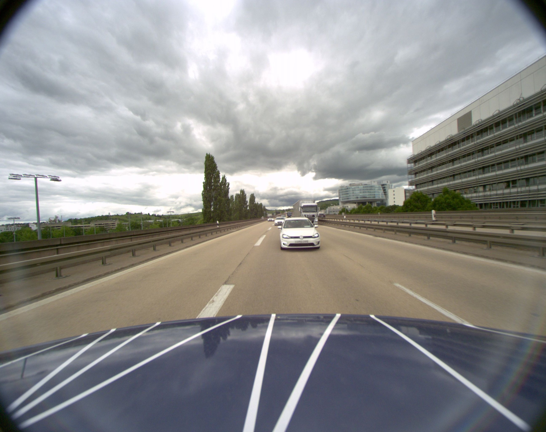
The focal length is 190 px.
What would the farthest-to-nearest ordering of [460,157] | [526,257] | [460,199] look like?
[460,157], [460,199], [526,257]

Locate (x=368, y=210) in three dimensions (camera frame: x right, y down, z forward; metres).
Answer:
(34.15, -2.89, 69.69)

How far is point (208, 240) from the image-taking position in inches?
544

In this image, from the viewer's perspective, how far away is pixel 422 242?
9590 millimetres

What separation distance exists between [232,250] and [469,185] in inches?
2537

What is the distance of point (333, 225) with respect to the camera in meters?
26.4

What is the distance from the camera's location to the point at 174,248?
35.1 feet

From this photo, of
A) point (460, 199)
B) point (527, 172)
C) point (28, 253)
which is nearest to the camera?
point (28, 253)

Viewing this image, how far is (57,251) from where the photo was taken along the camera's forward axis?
601cm

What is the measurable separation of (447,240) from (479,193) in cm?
5679

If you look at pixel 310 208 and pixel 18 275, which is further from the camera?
pixel 310 208

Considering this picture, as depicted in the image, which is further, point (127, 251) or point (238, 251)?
point (238, 251)

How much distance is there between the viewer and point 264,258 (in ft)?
25.4

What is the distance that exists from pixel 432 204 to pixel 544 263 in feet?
128

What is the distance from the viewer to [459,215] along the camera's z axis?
2281 cm

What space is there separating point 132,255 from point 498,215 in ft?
98.8

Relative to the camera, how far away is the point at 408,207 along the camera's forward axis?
46.1 meters

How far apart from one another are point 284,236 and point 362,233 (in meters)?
8.63

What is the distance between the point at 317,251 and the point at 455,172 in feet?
215

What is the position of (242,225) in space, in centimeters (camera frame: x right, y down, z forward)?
(-506, 116, 3033)

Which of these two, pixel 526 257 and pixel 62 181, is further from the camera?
pixel 62 181

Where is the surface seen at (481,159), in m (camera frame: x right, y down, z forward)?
(48.12, -13.50, 44.39)

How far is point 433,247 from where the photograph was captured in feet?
27.4
